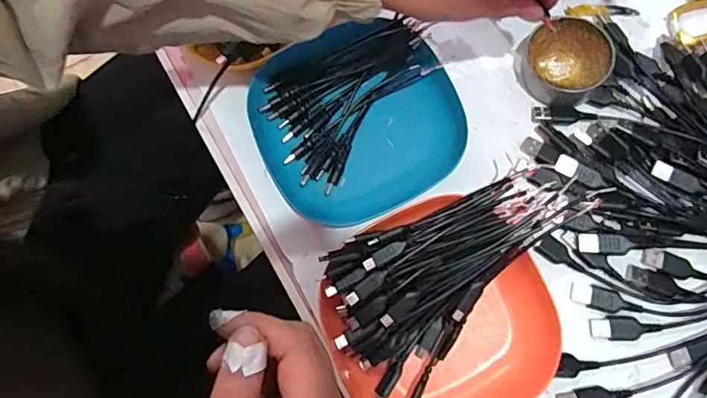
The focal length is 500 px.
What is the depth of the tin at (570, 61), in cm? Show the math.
Endpoints: (514, 61), (615, 61)
Actual size ≈ 7.8 cm
Size in pixels = 615 − 514 = 101 px
Distance = focal length × actual size ÷ size in pixels = 500 × 7.8 ÷ 101 = 38.6 cm
